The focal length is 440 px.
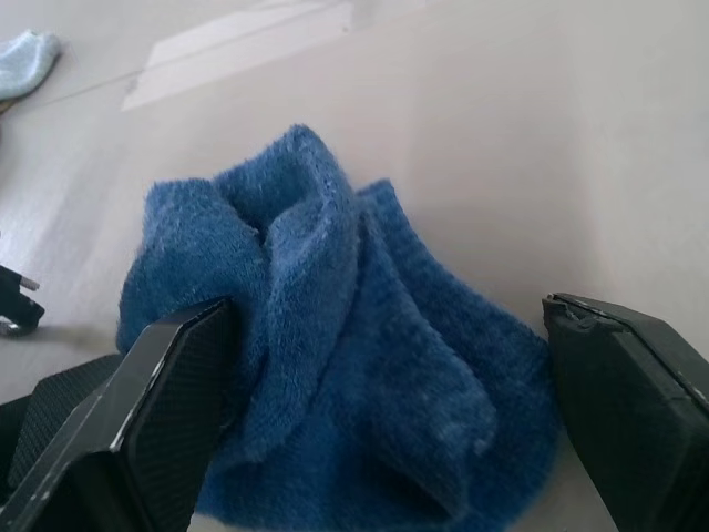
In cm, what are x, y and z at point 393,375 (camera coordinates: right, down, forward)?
(0.8, 2.1, 8.4)

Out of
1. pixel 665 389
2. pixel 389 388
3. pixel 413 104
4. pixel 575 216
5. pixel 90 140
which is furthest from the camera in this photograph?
pixel 90 140

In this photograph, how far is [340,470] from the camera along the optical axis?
0.08 m

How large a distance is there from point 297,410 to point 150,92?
21.3 centimetres

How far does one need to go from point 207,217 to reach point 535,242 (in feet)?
0.26

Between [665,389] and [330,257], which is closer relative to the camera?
[665,389]

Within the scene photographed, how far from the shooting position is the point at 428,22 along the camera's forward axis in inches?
6.65

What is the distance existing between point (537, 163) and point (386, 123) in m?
0.05

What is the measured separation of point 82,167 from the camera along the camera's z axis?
0.22 metres

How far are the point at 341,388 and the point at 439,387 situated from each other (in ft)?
0.06

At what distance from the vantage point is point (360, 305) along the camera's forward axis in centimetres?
9.3

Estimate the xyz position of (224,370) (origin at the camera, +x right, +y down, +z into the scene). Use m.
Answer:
(-0.026, 0.021, 0.090)

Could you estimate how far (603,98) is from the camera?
123mm

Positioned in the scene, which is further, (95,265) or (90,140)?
(90,140)

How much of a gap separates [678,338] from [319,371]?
0.200 ft

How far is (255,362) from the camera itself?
8.8 centimetres

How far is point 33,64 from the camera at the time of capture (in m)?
0.29

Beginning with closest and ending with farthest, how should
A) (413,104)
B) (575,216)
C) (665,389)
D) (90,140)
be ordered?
(665,389)
(575,216)
(413,104)
(90,140)

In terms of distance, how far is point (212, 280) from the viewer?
0.319 feet

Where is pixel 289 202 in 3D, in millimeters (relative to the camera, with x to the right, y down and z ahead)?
(-15, -16, 106)

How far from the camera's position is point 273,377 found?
3.28 inches

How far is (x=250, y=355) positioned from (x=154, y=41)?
0.811 feet
